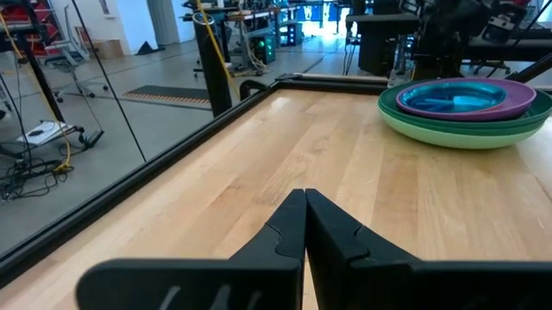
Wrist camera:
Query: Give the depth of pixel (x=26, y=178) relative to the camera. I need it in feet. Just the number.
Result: 6.9
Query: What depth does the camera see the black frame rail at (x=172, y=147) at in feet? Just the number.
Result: 1.5
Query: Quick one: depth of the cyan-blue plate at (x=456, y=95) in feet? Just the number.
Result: 1.6
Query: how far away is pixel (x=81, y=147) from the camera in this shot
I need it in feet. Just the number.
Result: 8.3
